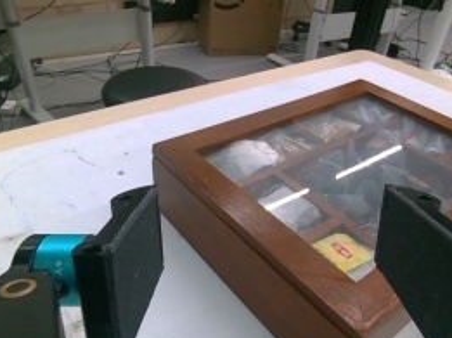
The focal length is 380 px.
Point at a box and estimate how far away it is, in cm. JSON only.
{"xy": [238, 30], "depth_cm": 255.4}
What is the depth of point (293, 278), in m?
0.197
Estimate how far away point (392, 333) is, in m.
0.222
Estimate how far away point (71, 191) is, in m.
0.326
